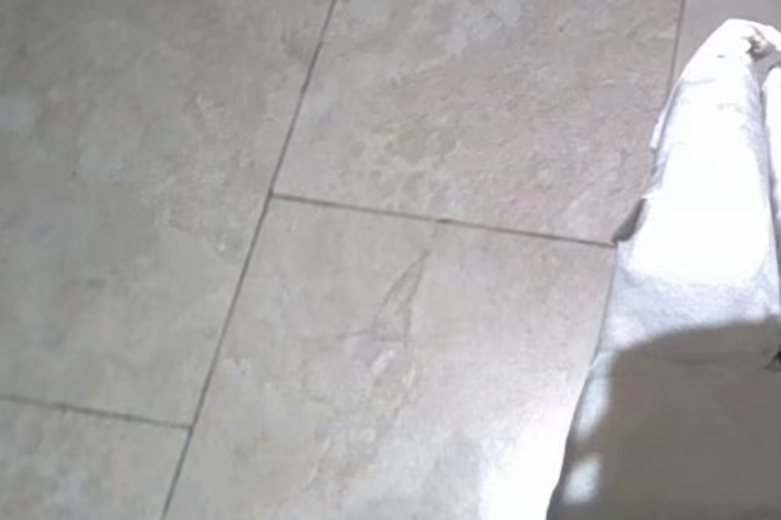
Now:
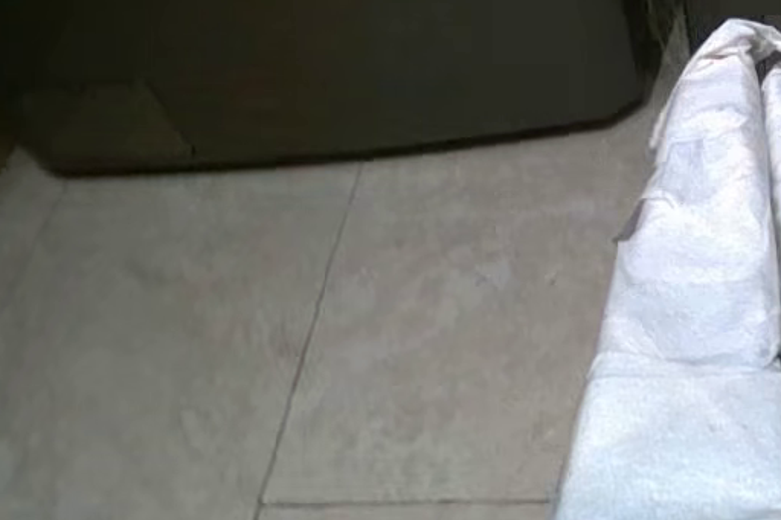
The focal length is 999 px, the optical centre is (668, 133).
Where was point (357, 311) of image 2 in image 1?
[369, 25]
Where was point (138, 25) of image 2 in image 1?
out of view
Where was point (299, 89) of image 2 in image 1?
out of view
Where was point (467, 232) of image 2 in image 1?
out of view
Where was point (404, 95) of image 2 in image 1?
out of view
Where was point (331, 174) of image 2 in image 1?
out of view
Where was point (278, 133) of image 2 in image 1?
out of view
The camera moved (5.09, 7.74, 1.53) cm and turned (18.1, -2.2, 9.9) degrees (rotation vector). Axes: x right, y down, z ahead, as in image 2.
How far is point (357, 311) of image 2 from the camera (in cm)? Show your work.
Same point in image 1: (369, 25)
Lens distortion: small
Corrected for the turn = (369, 25) rotated by (-18.1, 2.2, -9.9) degrees = (417, 393)
Shift in y = 393 - 311 = 82 px
Pixels from centre = 393 - 133 = 260 px
Depth = (focal length × move down - pixels from centre × move ahead) / shift = (999 × 7.74 - 260 × 1.53) / 82 = (7732.26 - 397.8) / 82 = 7334.46 / 82 = 89.4 cm
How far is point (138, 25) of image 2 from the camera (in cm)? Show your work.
Same point in image 1: out of view, so can't triangulate
Depth by eye ≈ 86.4 cm
